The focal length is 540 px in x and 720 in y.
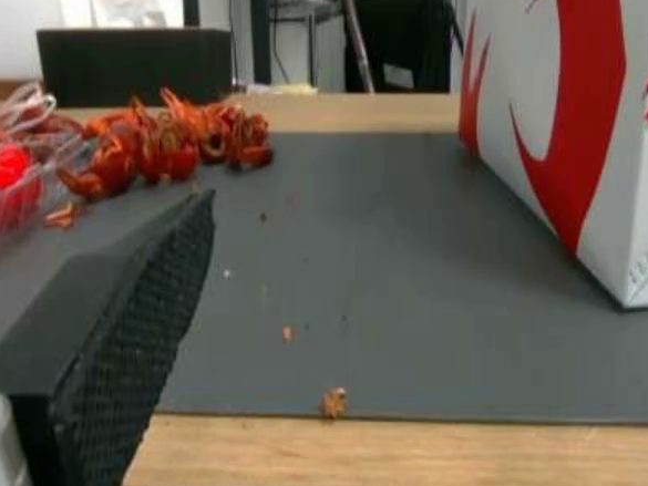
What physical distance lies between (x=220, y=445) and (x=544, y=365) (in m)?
0.126

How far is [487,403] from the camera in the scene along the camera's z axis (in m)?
0.197

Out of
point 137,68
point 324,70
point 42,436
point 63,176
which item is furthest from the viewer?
point 324,70

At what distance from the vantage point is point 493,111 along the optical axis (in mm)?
371

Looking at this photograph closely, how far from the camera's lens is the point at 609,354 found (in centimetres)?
21.3

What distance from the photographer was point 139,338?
94mm

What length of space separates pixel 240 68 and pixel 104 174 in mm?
986

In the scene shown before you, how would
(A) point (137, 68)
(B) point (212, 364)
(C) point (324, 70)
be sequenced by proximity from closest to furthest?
(B) point (212, 364)
(A) point (137, 68)
(C) point (324, 70)

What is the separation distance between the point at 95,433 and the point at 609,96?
23.7cm

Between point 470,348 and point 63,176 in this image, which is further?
point 63,176

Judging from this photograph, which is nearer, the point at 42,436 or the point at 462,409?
the point at 42,436

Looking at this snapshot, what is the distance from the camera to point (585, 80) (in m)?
0.251

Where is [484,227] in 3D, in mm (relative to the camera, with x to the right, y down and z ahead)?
(102, -7, 330)

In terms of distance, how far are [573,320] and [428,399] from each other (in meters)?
0.083

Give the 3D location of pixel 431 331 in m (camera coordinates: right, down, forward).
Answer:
(0.049, 0.030, 0.238)

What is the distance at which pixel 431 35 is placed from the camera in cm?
228.0

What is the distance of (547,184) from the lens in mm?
299

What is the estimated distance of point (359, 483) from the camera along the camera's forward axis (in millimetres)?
174

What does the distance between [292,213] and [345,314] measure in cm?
12.6

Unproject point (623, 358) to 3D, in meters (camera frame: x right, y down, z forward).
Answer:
(0.123, 0.036, 0.209)

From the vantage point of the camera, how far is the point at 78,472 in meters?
0.080

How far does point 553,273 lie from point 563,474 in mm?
124

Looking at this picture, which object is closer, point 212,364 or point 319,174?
point 212,364
